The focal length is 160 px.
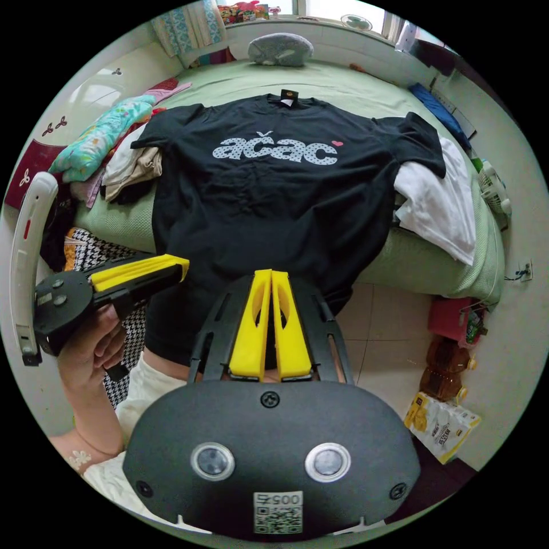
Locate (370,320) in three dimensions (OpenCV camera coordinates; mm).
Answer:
(547, 245, 795)

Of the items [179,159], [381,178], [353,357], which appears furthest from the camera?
[353,357]

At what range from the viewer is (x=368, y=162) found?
0.929 ft

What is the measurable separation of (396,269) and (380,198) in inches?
6.69

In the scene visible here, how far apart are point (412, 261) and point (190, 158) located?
635mm

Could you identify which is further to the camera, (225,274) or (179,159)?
(179,159)

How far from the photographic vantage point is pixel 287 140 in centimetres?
34.0

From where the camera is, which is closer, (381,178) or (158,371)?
(158,371)

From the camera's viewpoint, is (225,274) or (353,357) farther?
(353,357)

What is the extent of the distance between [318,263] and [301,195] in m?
0.15

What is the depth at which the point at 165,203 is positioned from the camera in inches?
13.41

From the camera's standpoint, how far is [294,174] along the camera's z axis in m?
0.32

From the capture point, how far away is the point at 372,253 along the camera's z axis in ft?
1.01

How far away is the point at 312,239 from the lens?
298 mm

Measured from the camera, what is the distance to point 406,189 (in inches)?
8.92

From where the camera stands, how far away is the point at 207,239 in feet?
0.94

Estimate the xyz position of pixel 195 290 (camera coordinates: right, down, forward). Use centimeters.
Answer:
(-13.8, 2.2, 25.4)

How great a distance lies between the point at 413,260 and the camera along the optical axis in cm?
29.7

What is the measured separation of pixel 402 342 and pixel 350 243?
916 millimetres

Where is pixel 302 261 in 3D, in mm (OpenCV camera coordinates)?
(50, -30, 289)

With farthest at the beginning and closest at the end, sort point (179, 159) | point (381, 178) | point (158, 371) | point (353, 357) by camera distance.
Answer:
point (353, 357), point (179, 159), point (381, 178), point (158, 371)

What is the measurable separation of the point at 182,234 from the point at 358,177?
0.41 metres

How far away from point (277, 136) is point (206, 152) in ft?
0.67
